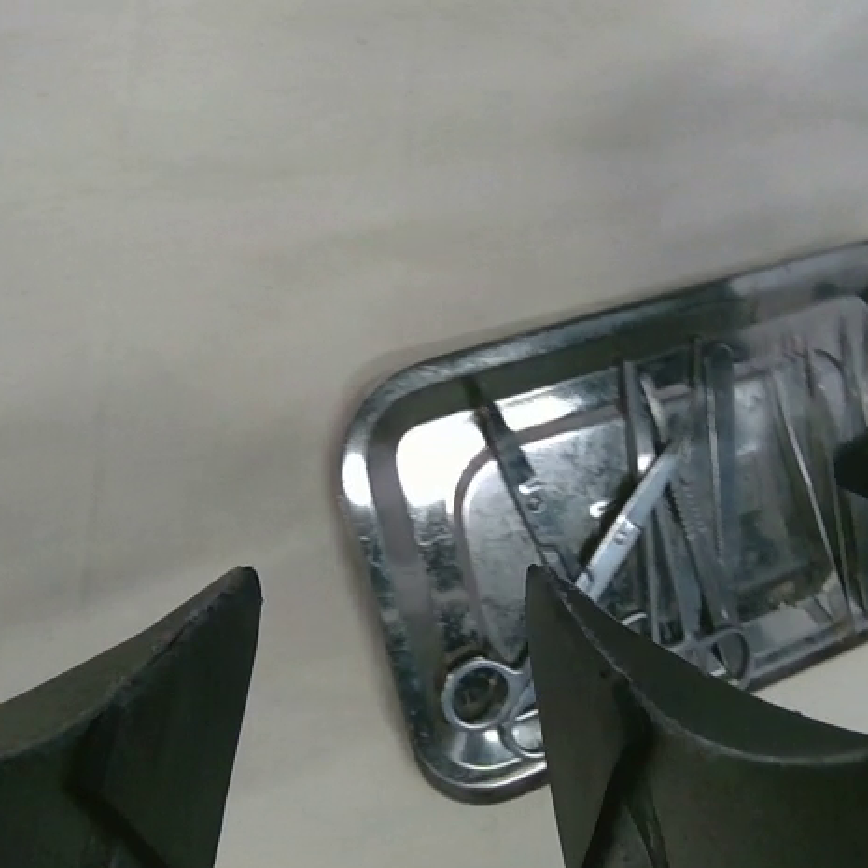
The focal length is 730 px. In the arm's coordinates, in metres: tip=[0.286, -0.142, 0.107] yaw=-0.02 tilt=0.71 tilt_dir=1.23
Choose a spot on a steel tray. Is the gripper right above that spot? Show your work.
Steel tray: pixel (839, 325)
Where the gripper would land: (330, 481)
Offset right in the picture ≈ 0.199 m
Offset up in the picture ≈ 0.052 m
Picture right, in the arm's axes = (cos(yaw), sin(yaw)) = (cos(-0.02), sin(-0.02)) = (1.000, -0.020)
Picture up, in the arm's axes = (-sin(yaw), cos(yaw)) = (0.020, 1.000)
Move = offset right · picture right + offset up · picture up = 0.199 · (1.000, -0.020) + 0.052 · (0.020, 1.000) = (0.200, 0.048) m
New position = tip + move = (0.286, -0.142) + (0.200, 0.048) = (0.486, -0.094) m
Distance to move = √(0.200² + 0.048²) = 0.206 m
Lined up (within 0.02 m)? 0.206 ≥ 0.02, so no
